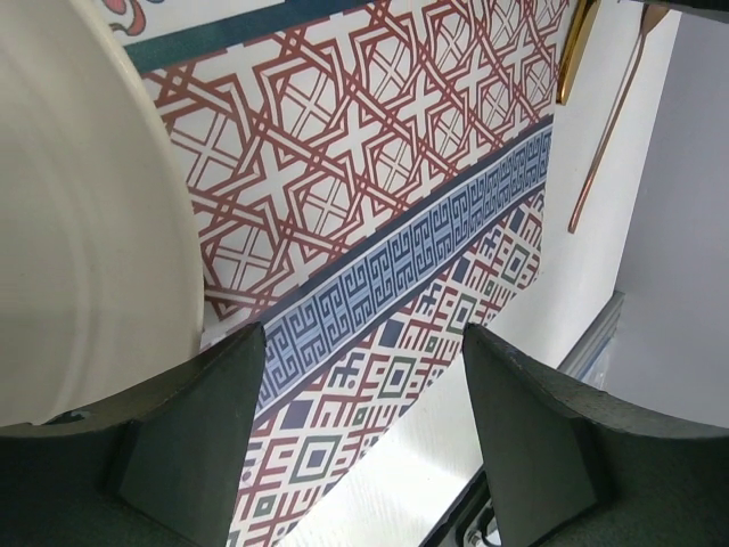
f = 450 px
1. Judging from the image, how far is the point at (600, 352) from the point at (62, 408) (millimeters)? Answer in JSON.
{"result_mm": 676}
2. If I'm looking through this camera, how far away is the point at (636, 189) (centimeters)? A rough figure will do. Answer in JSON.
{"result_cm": 48}
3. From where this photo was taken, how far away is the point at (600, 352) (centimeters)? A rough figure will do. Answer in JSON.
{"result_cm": 64}
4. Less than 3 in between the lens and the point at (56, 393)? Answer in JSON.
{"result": false}
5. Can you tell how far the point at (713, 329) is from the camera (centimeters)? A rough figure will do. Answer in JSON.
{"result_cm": 57}
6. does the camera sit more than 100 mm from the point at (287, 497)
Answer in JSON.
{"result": true}
